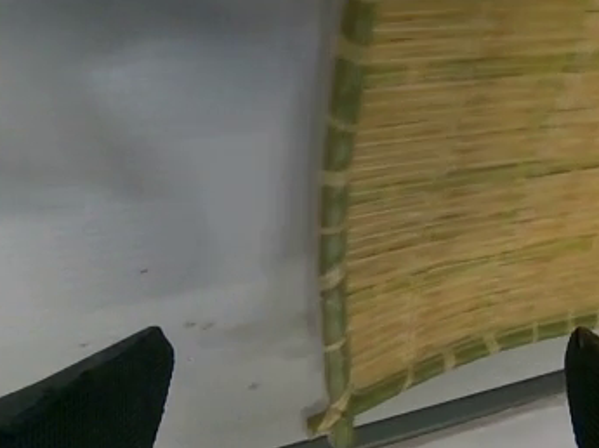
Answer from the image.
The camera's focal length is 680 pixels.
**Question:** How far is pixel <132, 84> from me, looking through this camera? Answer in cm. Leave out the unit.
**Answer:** 15.0

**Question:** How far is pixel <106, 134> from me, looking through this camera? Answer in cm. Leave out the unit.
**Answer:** 15.7

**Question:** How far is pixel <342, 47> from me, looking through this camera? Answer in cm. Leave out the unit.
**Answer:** 14.8

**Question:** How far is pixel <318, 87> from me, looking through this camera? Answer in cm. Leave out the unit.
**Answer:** 16.3

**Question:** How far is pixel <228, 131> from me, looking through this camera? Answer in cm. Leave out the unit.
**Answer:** 16.4

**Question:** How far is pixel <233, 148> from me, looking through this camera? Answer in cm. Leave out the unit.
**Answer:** 16.8

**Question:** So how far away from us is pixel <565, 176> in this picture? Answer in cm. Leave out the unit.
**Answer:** 20.0

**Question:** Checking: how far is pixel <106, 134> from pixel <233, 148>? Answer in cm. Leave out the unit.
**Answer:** 2.8

